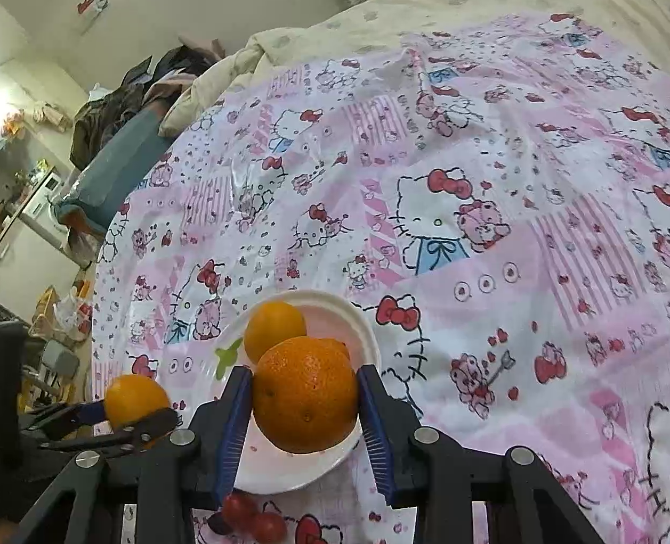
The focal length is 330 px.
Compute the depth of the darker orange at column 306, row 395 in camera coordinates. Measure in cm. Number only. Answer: 10.2
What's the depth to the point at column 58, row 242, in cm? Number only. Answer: 194.5
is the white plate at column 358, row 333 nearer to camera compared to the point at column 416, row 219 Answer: Yes.
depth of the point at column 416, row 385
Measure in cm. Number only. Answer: 24.1
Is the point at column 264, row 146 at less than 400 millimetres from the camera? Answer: No.
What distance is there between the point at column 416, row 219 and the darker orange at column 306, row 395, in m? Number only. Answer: 0.268
